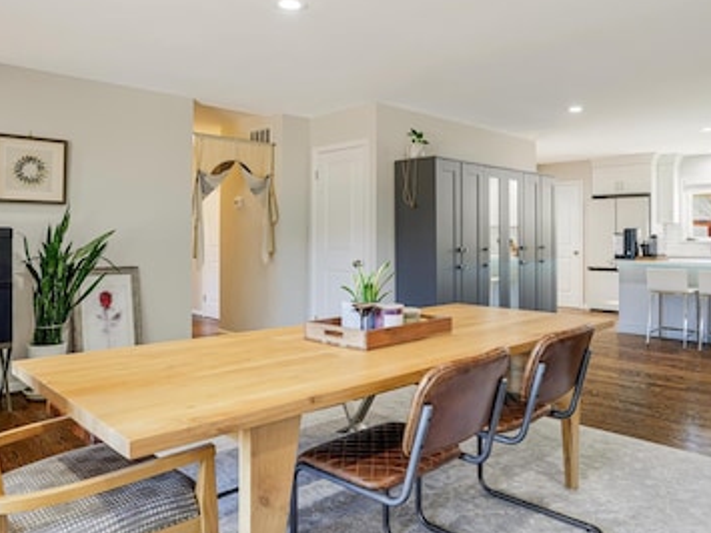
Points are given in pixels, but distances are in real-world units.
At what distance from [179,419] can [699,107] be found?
5.65 meters

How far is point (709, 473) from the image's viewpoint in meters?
2.65

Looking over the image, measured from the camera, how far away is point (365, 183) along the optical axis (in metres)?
5.12

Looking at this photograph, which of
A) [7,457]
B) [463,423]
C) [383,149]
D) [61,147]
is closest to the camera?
[463,423]

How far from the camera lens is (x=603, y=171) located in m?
8.28

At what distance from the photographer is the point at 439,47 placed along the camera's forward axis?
3.55m

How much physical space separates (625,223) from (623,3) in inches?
231

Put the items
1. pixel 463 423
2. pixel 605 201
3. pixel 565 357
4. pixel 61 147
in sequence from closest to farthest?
1. pixel 463 423
2. pixel 565 357
3. pixel 61 147
4. pixel 605 201

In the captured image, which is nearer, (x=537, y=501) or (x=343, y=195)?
(x=537, y=501)

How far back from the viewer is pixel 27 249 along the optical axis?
417 centimetres

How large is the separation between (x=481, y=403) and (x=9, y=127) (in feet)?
13.1

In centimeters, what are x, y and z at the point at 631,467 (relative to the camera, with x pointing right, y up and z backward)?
(138, -99, -274)

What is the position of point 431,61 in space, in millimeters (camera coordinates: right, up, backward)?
(551, 1471, -3834)

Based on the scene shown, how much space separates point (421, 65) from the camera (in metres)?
3.93

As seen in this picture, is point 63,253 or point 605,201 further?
point 605,201

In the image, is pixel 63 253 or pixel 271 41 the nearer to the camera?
pixel 271 41

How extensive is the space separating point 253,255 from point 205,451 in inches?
183

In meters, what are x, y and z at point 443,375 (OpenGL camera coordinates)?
(0.24, -0.29, -1.50)

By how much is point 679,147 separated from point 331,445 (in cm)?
746

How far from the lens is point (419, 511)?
2243mm

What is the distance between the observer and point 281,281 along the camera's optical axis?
5.63m

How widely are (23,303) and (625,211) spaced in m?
7.62

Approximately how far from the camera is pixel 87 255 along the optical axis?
172 inches
